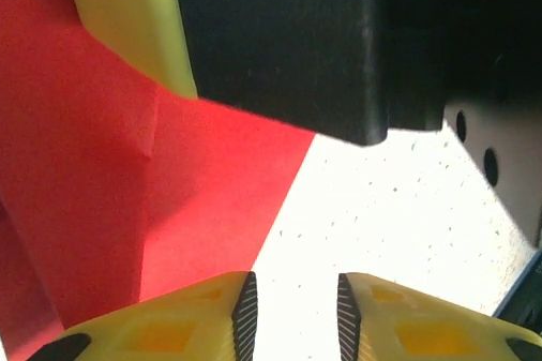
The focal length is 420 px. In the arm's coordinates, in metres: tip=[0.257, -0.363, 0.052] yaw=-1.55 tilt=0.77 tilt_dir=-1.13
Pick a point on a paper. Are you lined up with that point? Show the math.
Paper: at (66, 171)
Spot straight below the gripper: (205, 234)
Offset right in the image ≈ -0.035 m
Offset up in the image ≈ 0.026 m
Image right, in the arm's axes = (cos(yaw), sin(yaw)) = (cos(-1.55), sin(-1.55)) = (0.021, -1.000)
Image up, in the arm's axes = (-sin(yaw), cos(yaw)) = (1.000, 0.021)
Move = offset right × image right + offset up × image up = -0.035 × (0.021, -1.000) + 0.026 × (1.000, 0.021) = (0.025, 0.036) m
Goal = tip + move = (0.257, -0.363) + (0.025, 0.036) = (0.282, -0.327) m
Length of the move = √(0.025² + 0.036²) = 0.044 m
Lined up (within 0.02 m)? 0.044 ≥ 0.02, so no
